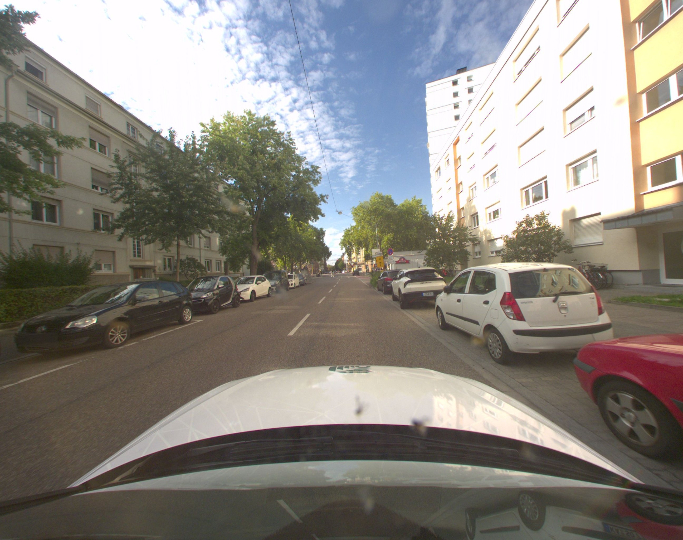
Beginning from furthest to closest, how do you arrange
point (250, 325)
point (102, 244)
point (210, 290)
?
point (102, 244) → point (210, 290) → point (250, 325)

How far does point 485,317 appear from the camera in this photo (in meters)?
4.24

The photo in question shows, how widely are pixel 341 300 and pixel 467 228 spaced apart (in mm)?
15010

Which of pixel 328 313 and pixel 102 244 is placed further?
pixel 102 244

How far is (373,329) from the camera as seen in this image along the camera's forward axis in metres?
6.71

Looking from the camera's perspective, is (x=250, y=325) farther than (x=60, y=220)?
No

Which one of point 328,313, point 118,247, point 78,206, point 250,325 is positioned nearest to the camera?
point 250,325

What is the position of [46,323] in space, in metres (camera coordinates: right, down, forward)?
(-5.85, 1.06, 4.99)

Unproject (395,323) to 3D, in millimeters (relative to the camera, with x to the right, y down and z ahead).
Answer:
(1400, 1557, 7323)

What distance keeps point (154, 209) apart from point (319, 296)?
33.6 ft

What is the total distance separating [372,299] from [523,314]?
9.94m

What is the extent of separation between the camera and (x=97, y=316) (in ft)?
17.6

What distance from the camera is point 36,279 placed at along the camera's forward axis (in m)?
11.7

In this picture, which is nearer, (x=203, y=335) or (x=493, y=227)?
(x=203, y=335)

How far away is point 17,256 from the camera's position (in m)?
14.3

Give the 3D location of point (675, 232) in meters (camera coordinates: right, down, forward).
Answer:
(12.43, -1.33, 9.65)

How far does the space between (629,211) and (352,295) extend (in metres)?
12.8

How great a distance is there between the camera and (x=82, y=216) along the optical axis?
1795cm

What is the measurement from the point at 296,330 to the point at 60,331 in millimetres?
4620

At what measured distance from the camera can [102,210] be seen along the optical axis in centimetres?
1943

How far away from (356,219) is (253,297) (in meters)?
52.1

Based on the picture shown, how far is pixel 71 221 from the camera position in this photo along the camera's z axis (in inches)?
676

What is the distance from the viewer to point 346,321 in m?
7.77
